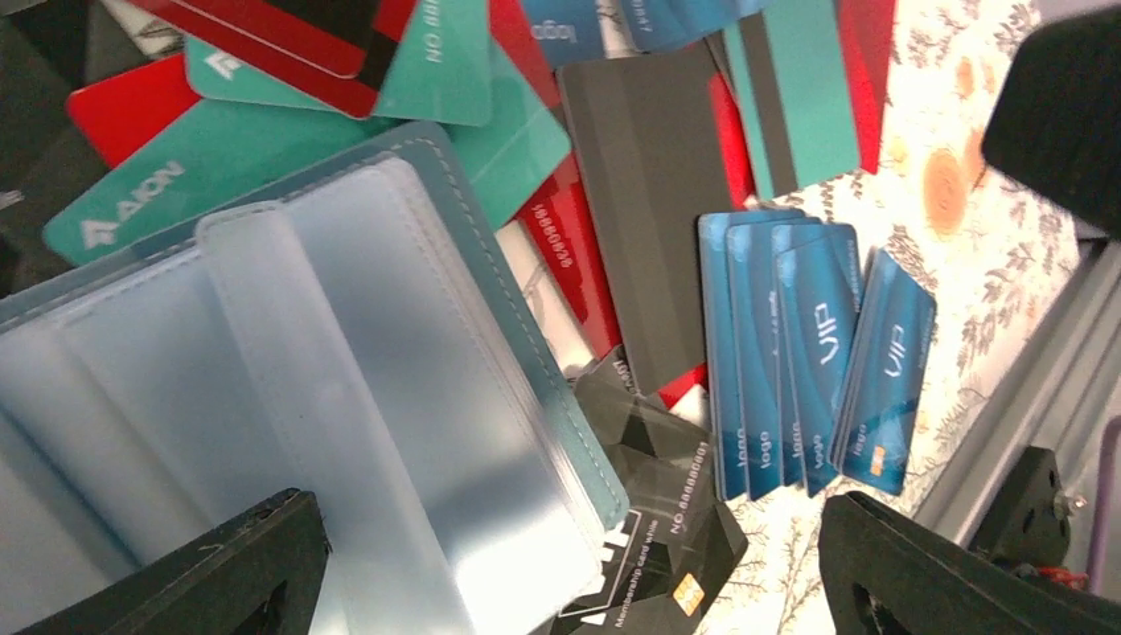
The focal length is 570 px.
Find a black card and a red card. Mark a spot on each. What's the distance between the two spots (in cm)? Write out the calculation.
Black card: at (652, 115), depth ~ 15.2 cm
Red card: at (122, 109), depth ~ 9.1 cm
Difference in the image plane ~ 9.7 cm
Depth difference = 15.2 - 9.1 = 6.1 cm
Distance = sqrt(difference in the image plane**2 + depth difference**2) = sqrt(9.7**2 + 6.1**2) = 11.5 cm
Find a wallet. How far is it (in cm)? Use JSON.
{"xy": [298, 347], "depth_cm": 8.7}
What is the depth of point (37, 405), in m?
0.076
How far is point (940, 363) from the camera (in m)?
0.254
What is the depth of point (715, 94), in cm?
17.0
